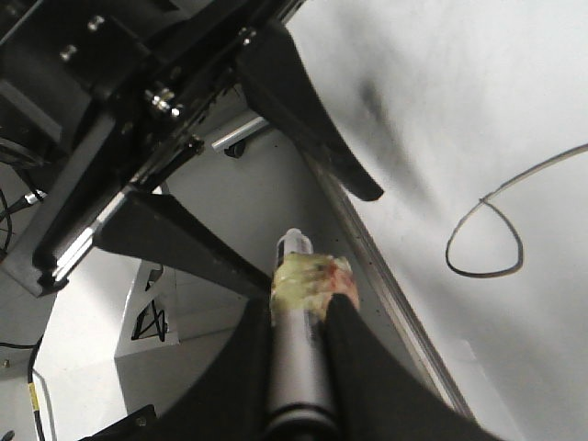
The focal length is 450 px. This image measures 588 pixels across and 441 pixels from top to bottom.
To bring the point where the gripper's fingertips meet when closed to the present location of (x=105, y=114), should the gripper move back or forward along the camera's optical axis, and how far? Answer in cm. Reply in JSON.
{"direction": "forward", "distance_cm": 2.4}

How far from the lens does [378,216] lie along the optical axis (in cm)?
28.2

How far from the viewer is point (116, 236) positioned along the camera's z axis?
163 mm

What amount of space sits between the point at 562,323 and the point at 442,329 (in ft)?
0.226

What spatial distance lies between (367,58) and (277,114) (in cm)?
12.6

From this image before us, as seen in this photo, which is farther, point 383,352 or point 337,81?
point 337,81

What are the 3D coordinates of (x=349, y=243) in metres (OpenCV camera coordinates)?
(0.035, 0.022, 0.302)

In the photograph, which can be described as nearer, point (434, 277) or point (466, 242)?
point (466, 242)

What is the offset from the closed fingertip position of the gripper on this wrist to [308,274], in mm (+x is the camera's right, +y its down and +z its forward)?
(2, -15, 2)

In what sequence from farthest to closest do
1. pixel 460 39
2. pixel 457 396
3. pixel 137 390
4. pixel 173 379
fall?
pixel 173 379 → pixel 137 390 → pixel 457 396 → pixel 460 39

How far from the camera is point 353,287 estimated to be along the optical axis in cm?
12.3

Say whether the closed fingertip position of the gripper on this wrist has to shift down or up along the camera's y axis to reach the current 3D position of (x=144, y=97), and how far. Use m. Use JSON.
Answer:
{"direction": "up", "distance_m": 0.068}

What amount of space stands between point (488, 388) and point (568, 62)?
157 mm

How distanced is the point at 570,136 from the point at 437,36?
0.083 m

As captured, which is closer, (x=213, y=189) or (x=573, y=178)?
(x=573, y=178)

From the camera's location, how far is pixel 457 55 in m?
0.218

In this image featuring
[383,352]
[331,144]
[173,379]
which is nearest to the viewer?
[383,352]

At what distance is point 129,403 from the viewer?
0.486m

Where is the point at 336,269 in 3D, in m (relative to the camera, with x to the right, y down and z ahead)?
(0.011, 0.016, 0.123)

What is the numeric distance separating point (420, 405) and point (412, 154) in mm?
198

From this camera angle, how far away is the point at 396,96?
0.839 feet

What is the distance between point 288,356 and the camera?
0.092 metres

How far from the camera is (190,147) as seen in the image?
0.193 m

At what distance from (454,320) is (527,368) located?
4.3cm

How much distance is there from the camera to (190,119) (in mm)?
165

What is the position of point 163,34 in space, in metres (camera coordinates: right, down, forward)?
(-0.041, -0.055, 0.140)

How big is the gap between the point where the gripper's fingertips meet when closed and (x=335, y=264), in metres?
0.021
